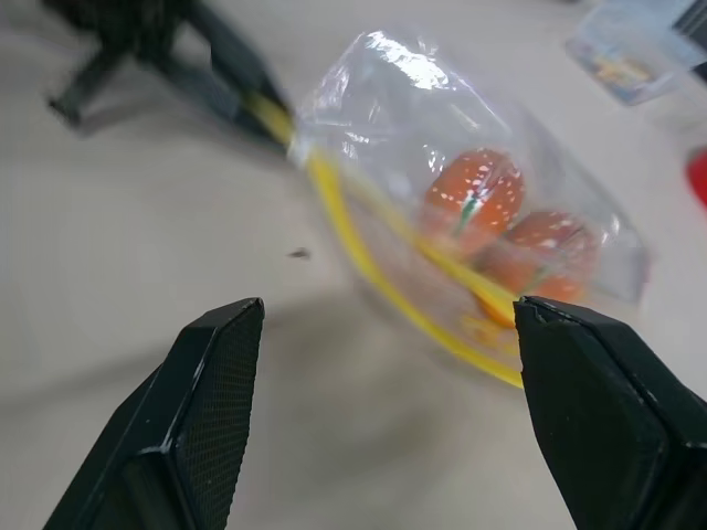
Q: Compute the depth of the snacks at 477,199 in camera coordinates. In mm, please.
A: Its depth is about 211 mm.
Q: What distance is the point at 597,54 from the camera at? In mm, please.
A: Maybe 434 mm.
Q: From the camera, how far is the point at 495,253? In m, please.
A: That's 0.208 m.
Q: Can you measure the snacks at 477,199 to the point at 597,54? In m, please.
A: About 0.344 m, straight-line.
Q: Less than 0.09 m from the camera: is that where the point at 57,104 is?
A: Nope.
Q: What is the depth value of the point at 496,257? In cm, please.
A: It's roughly 20.8 cm from the lens.
